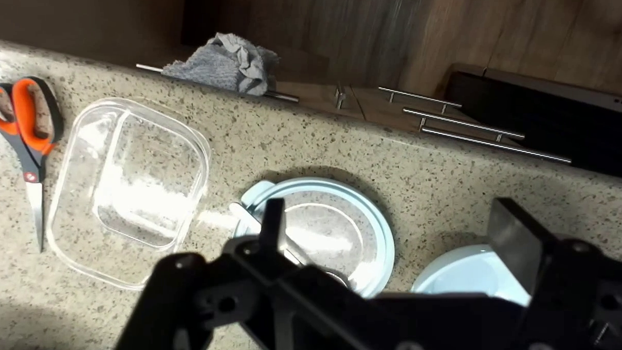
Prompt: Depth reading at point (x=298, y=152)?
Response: Estimated at 40.9 centimetres.

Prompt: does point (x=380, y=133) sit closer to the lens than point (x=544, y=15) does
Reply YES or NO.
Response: YES

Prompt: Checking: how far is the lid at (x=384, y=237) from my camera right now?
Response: Estimated at 42.7 centimetres.

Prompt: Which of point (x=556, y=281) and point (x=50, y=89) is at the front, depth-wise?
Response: Looks like point (x=556, y=281).

